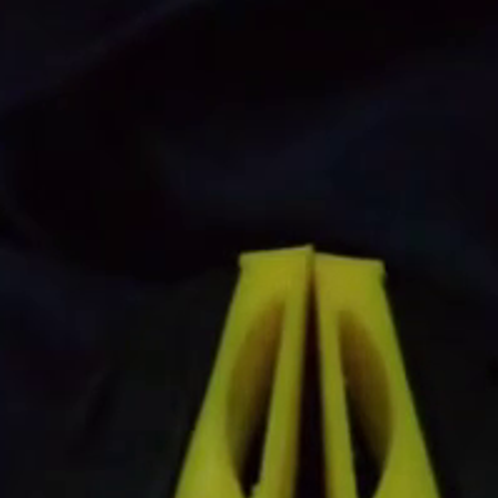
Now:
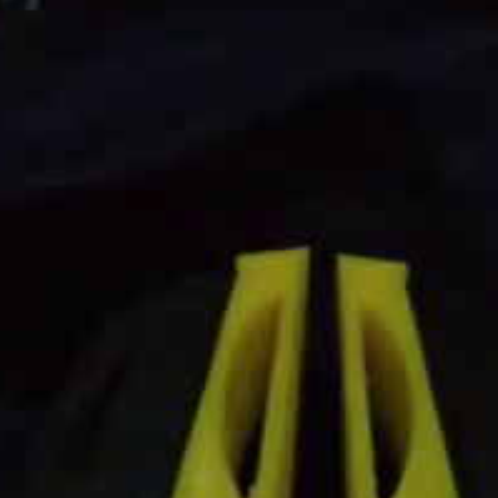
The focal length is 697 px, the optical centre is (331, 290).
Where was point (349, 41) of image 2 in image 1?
out of view
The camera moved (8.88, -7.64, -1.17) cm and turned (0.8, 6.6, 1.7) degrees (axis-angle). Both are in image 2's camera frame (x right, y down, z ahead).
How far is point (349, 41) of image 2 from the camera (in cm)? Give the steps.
Same point in image 1: out of view, so can't triangulate
Depth ≈ 26.4 cm
